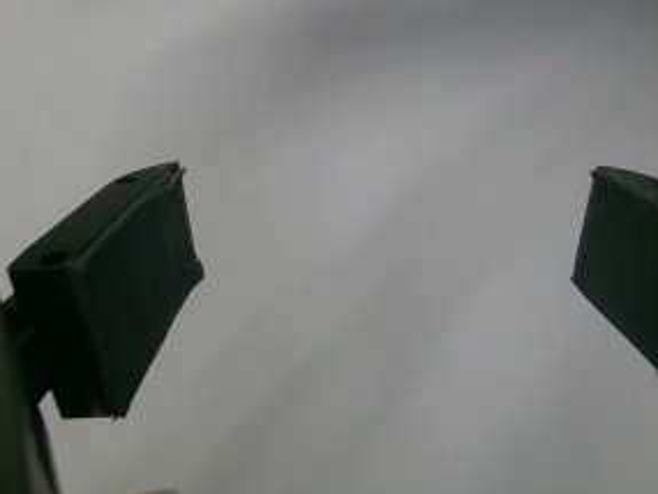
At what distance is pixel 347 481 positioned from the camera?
154 mm

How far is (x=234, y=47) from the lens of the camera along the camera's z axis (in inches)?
8.91

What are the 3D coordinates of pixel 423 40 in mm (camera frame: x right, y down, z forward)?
(44, -96, 229)

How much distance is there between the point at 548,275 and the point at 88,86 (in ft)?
0.663

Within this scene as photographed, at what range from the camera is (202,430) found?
0.525 ft

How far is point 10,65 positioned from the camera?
22.0 centimetres

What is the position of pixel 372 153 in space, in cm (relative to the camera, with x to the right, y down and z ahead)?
(1.8, -3.8, 20.4)

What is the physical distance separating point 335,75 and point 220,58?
0.169 feet

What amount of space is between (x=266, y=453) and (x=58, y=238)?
0.108m

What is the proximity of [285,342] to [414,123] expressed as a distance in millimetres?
106

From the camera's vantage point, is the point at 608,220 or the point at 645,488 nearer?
the point at 608,220

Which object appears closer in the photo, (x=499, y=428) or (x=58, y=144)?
(x=499, y=428)

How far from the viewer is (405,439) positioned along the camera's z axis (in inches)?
6.26

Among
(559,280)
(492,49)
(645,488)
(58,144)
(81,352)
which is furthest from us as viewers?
(492,49)

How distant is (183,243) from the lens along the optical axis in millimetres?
99

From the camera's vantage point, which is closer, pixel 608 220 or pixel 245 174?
pixel 608 220

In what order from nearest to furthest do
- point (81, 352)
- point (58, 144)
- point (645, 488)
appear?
point (81, 352) → point (645, 488) → point (58, 144)

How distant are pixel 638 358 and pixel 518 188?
0.076 metres

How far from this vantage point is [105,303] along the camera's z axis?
74mm

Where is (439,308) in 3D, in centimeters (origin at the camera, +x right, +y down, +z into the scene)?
(4.0, 2.2, 17.7)

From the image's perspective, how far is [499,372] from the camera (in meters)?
0.167

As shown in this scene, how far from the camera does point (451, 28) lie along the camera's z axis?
0.232 m

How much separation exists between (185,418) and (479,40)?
20.2 cm
